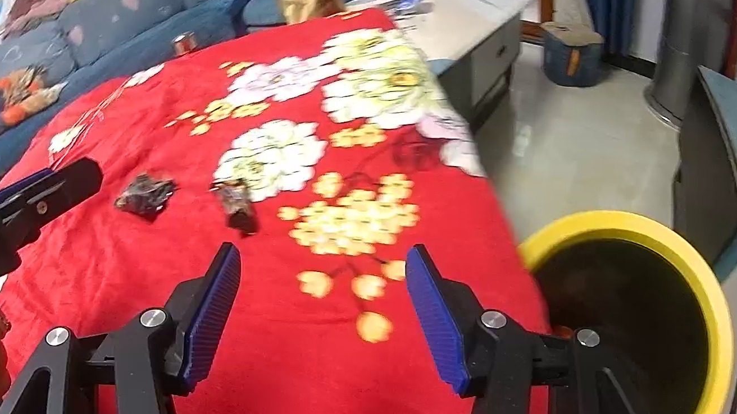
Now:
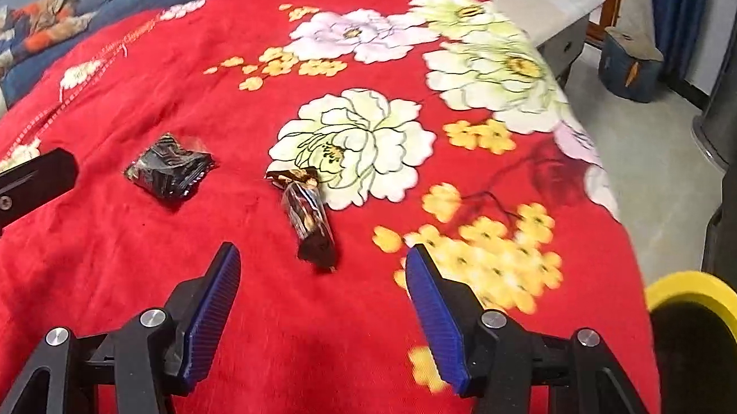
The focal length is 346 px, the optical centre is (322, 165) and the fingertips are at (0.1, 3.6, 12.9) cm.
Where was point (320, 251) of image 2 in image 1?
[241, 224]
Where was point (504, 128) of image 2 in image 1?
[376, 127]
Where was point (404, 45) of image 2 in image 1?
[312, 82]
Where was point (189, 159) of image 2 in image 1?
[159, 185]
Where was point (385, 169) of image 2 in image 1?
[290, 171]
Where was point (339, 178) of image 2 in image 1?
[259, 183]
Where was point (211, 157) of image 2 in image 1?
[175, 182]
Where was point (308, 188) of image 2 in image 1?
[238, 191]
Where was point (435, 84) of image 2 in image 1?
[328, 108]
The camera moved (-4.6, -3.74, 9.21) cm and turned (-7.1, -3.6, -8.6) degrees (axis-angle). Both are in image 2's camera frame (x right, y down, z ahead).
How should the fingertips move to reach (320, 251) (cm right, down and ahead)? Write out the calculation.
Match in image 1: (241, 224)
Lens distortion: small
Without the rotation = (241, 224) rotated by (7.1, 3.6, 8.6) degrees = (260, 169)
Shift in y = 169 - 251 = -82 px
Pixels from centre = 169 - 165 = 4 px
Depth = (focal length × move down - pixels from centre × move ahead) / shift = (346 × (-3.74) - 4 × 9.21) / (-82) = (-1294.04 - 36.84) / (-82) = -1330.88 / (-82) = 16.2 cm
Right of the camera = (x - centre x) × depth / focal length = (320 - 322) × 16.2 / 346 = -0.1 cm
Down from the camera = (y - centre y) × depth / focal length = (251 - 165) × 16.2 / 346 = 4.0 cm
Offset = (right, down, depth) - fingertips = (-0.1, 4.0, 16.2) - (0.1, 3.6, 12.9) = (-0.2, 0.4, 3.3) cm
Would the fingertips close on that exact spot? no
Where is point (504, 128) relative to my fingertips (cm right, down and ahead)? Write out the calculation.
Match in image 1: (376, 127)
Lens distortion: too large to triangulate
Estimated depth ≈ 20.8 cm
Right of the camera ≈ 12.2 cm
Down from the camera ≈ -2.5 cm
Offset = (right, down, depth) - fingertips = (12.2, -2.5, 20.8) - (0.1, 3.6, 12.9) = (12.1, -6.1, 7.9) cm
Would the fingertips close on that exact spot? no
